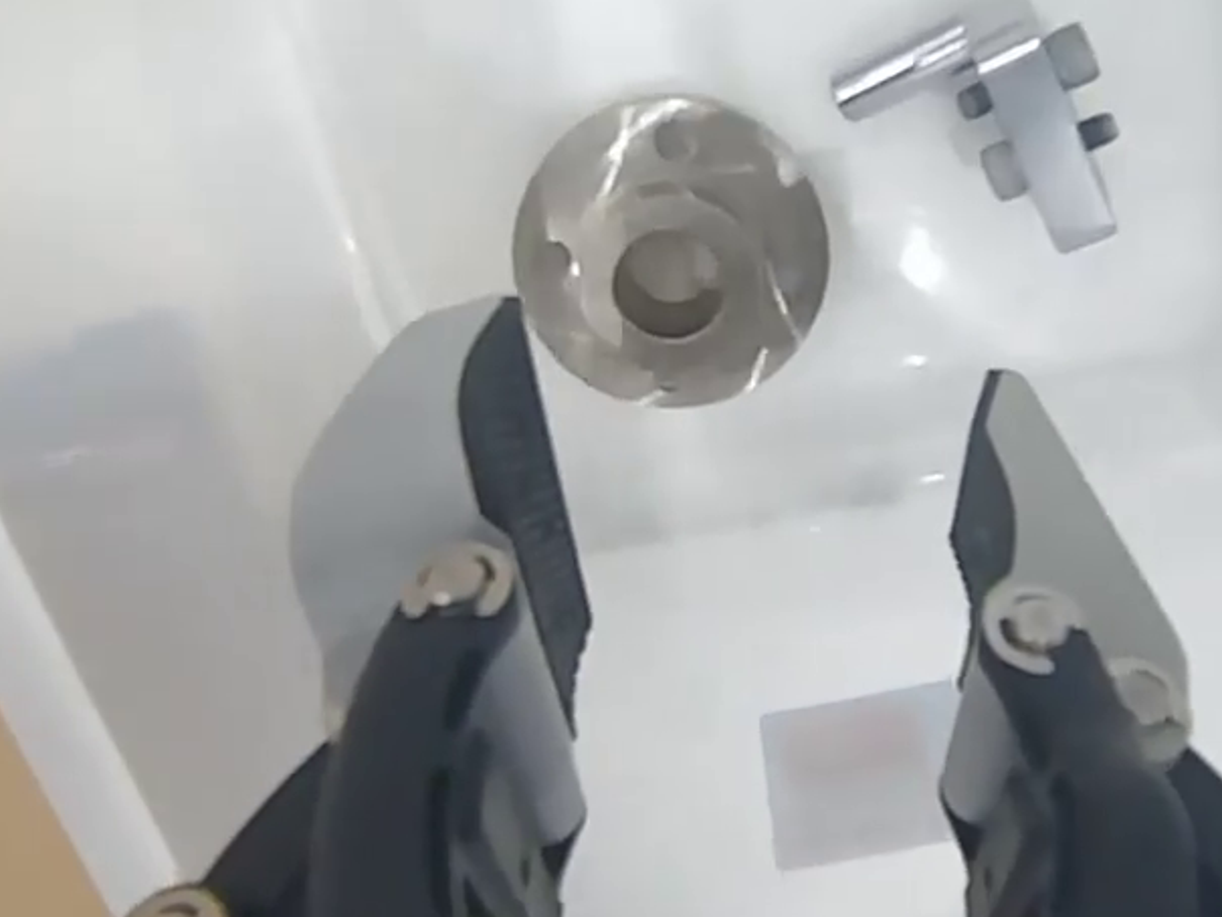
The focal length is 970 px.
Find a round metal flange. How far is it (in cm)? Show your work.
Location: (669, 233)
Edges: (514, 250), (827, 250)
Size in pixels = 827 − 514 = 313 px
Physical size ≈ 5.7 cm
Distance from the camera = focal length × physical size / size in pixels = 970 × 5.7 / 313 = 17.7 cm
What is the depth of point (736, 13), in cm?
16.6
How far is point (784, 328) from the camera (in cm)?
17.9
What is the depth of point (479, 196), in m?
0.175
